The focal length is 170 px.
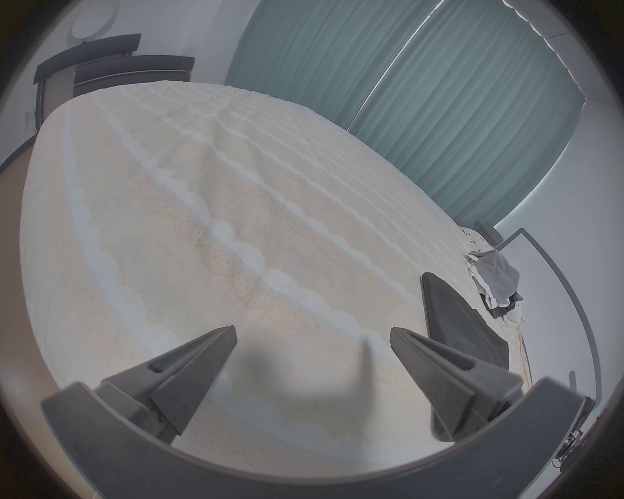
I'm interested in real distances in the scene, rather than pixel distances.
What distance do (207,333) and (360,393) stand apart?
0.100 meters

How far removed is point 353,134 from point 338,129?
55.7cm

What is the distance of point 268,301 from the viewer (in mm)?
101

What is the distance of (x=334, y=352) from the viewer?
0.099m

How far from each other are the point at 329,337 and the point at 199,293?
0.086m

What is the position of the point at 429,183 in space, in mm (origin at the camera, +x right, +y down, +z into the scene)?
(1079, -611, 1290)

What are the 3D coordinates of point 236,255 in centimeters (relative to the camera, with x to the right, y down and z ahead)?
(-5.1, 0.4, 10.9)

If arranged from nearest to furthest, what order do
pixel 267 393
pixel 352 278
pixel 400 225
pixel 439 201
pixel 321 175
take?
pixel 267 393, pixel 352 278, pixel 321 175, pixel 400 225, pixel 439 201

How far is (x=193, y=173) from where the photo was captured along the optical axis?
131 millimetres

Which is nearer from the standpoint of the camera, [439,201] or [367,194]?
[367,194]

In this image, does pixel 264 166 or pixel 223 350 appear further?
pixel 264 166

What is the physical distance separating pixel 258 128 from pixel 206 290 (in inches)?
12.78

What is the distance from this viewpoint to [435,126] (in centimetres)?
100.5

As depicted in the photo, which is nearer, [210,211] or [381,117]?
[210,211]

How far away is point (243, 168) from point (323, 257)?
13.4cm

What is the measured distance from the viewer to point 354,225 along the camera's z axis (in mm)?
208

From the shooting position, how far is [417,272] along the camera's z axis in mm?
221

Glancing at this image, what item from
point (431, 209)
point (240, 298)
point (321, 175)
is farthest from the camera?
point (431, 209)

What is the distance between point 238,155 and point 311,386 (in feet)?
0.783

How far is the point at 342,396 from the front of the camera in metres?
0.081

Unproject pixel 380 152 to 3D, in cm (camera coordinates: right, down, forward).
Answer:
(62.7, -87.7, 133.3)

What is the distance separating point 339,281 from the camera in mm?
140

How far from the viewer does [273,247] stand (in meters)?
0.128
